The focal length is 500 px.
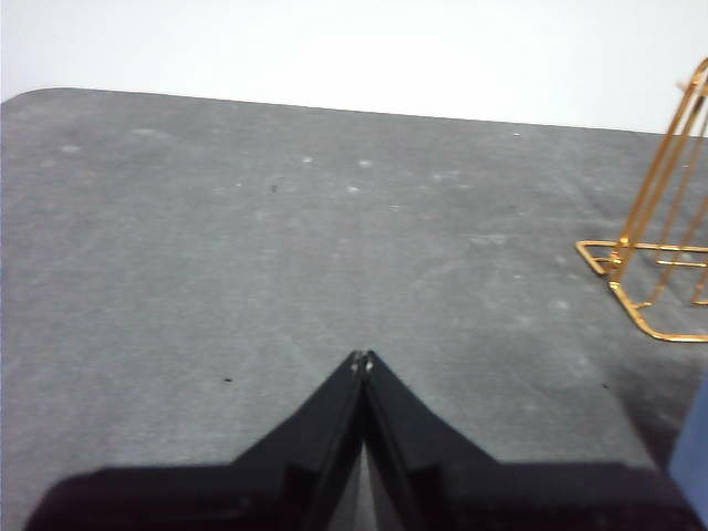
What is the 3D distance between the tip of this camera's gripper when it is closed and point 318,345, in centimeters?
17.4

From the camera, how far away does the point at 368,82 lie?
0.70m

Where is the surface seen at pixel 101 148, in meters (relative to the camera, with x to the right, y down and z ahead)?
(-0.268, -0.121, 0.519)

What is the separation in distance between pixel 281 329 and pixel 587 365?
191 mm

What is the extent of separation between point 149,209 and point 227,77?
0.34m

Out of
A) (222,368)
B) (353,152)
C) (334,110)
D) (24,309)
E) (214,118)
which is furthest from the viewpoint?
(334,110)

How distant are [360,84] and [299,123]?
0.12 meters

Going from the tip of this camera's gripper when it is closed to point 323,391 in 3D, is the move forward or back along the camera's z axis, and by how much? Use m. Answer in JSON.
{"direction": "back", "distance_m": 0.028}

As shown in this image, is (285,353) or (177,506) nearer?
(177,506)

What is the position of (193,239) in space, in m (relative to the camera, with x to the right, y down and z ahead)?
(-0.131, -0.021, 0.390)

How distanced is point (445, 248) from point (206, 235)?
0.19 metres

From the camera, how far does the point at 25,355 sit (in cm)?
27.6

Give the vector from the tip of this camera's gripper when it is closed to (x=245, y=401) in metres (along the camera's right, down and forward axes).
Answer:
(-0.062, 0.044, 0.132)

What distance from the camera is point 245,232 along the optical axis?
1.329 ft

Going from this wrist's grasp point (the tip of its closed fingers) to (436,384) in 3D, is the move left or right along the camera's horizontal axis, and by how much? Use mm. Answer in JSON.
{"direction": "right", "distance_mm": 42}

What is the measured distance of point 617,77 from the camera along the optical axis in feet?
2.36

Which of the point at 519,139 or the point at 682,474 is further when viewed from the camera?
the point at 519,139

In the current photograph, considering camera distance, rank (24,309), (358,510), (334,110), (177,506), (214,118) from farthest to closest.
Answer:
1. (334,110)
2. (214,118)
3. (24,309)
4. (358,510)
5. (177,506)

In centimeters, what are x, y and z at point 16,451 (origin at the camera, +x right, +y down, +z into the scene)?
(-15.7, 8.5, 22.8)

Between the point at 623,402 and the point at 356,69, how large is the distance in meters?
0.56

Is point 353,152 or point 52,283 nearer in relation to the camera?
point 52,283

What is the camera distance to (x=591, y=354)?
0.32 metres

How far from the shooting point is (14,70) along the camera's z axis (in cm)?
66.8

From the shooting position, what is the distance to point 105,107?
627 millimetres

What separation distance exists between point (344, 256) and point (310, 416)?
0.30 meters

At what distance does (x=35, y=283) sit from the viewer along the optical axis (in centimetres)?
32.8

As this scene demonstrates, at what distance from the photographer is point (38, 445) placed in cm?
23.2
